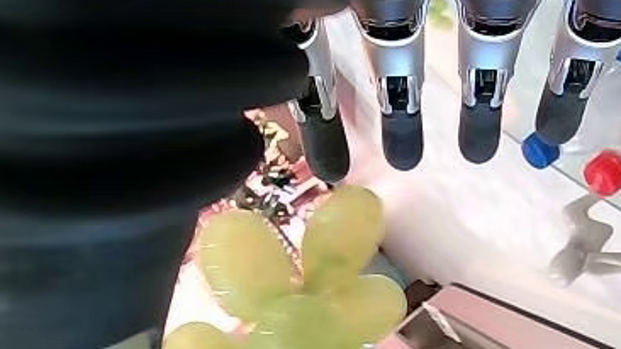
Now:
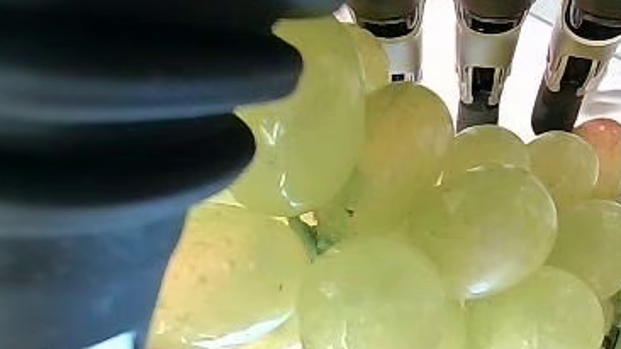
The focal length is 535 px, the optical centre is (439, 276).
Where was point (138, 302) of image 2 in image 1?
on the gripper
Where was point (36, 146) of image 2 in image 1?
on the gripper
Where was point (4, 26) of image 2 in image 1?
on the gripper
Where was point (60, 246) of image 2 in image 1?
on the gripper
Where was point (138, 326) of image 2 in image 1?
on the gripper
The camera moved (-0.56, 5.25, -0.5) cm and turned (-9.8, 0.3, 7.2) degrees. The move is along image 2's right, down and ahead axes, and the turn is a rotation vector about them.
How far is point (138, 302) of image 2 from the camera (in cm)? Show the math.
Same point in image 1: it moves with the camera, so can't triangulate
Estimated depth ≈ 6.0 cm
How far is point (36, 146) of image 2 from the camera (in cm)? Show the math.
Same point in image 1: it moves with the camera, so can't triangulate
Estimated depth ≈ 4.6 cm
